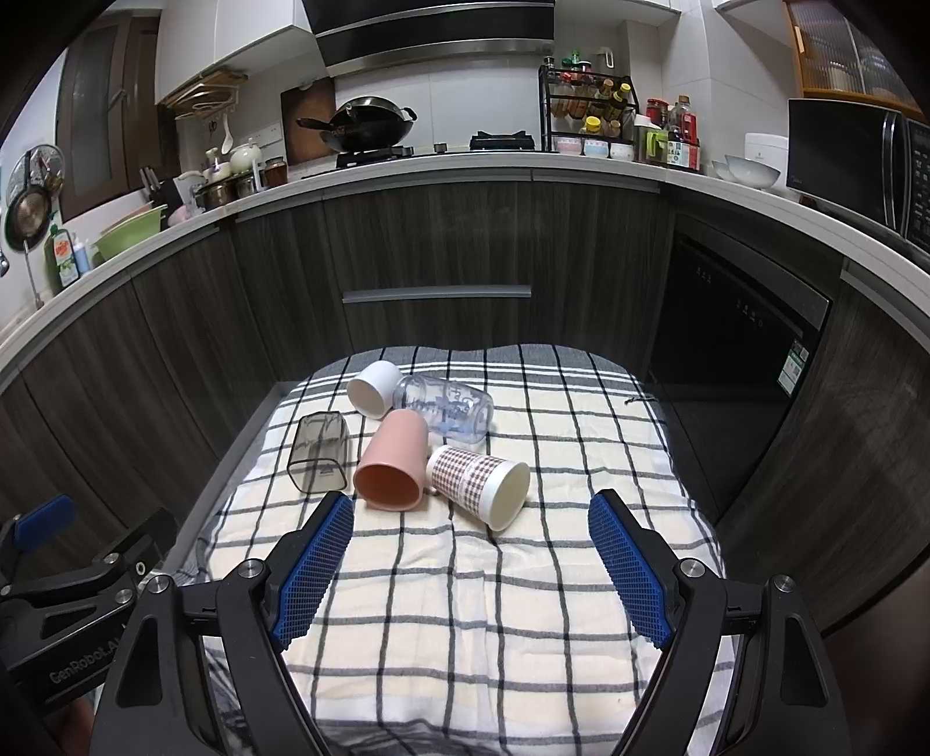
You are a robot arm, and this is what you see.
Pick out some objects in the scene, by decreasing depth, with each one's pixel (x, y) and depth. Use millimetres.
1. white bowl: [620, 152]; 924 mm
2. black wok: [361, 135]; 908 mm
3. black wok: [365, 109]; 806 mm
4. white cup: [371, 392]; 475 mm
5. clear plastic cup: [456, 411]; 442 mm
6. pink cup: [390, 474]; 397 mm
7. gray transparent cup: [317, 462]; 393 mm
8. checkered paper cup: [494, 490]; 321 mm

